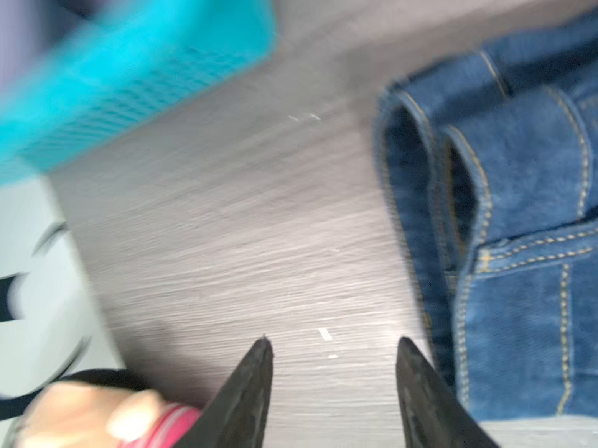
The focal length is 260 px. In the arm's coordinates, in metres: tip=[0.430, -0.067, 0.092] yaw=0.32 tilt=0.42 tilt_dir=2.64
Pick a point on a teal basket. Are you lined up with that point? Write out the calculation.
Teal basket: at (123, 49)
Where the gripper would land: (364, 268)
Gap right in the image ~ -0.049 m
Gap up in the image ~ 0.093 m
Image right, in the arm's axes = (cos(yaw), sin(yaw)) = (cos(0.32), sin(0.32)) = (0.949, 0.315)
Image up, in the arm's axes = (-sin(yaw), cos(yaw)) = (-0.315, 0.949)
Move = gap right * image right + gap up * image up = -0.049 * (0.949, 0.315) + 0.093 * (-0.315, 0.949) = (-0.076, 0.073) m
Target = tip + move = (0.430, -0.067) + (-0.076, 0.073) = (0.354, 0.006) m
Length of the move = sqrt((-0.076)**2 + 0.073**2) = 0.105 m
Lined up (within 0.02 m)? 0.105 >= 0.02, so no
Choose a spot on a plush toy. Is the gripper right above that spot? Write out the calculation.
Plush toy: at (93, 410)
Where the gripper would land: (364, 268)
Gap right in the image ~ -0.210 m
Gap up in the image ~ -0.118 m
Image right, in the arm's axes = (cos(yaw), sin(yaw)) = (cos(0.32), sin(0.32)) = (0.949, 0.315)
Image up, in the arm's axes = (-sin(yaw), cos(yaw)) = (-0.315, 0.949)
Move = gap right * image right + gap up * image up = -0.210 * (0.949, 0.315) + (-0.118) * (-0.315, 0.949) = (-0.162, -0.178) m
Target = tip + move = (0.430, -0.067) + (-0.162, -0.178) = (0.268, -0.245) m
Length of the move = sqrt((-0.162)**2 + (-0.178)**2) = 0.241 m
Lined up (within 0.02 m)? 0.241 >= 0.02, so no
